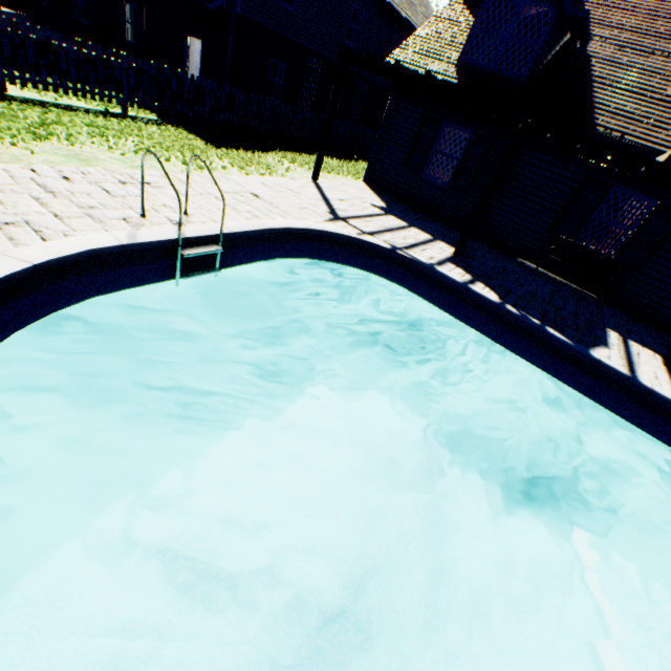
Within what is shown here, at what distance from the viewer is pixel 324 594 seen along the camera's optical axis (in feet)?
13.3

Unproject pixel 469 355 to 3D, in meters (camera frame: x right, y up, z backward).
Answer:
(2.84, -0.43, -7.12)

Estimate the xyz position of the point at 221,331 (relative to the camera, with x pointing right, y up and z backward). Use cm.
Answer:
(-224, 7, -661)

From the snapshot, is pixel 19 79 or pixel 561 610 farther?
pixel 19 79

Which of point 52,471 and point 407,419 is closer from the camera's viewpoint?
point 52,471

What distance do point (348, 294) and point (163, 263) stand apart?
164 inches

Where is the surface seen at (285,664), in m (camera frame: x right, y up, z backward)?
(-0.52, -3.42, -3.49)

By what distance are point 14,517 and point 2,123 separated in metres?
6.88

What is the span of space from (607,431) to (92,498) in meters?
8.16

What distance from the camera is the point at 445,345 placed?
736cm

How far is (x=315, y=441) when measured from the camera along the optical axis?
5770mm

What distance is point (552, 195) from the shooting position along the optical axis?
9438mm

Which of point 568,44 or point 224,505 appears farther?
point 568,44

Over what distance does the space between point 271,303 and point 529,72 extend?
30.7 ft

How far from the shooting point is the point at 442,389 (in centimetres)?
774

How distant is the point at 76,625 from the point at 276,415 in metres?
3.37

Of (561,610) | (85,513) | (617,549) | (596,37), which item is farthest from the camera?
(596,37)

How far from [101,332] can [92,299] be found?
57cm

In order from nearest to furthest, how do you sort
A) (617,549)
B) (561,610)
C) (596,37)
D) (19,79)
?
(561,610) < (617,549) < (19,79) < (596,37)

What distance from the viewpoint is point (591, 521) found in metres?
5.97

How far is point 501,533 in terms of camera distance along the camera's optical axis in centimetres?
550

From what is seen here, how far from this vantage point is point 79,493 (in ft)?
13.5

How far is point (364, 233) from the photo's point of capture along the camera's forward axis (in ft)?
24.6
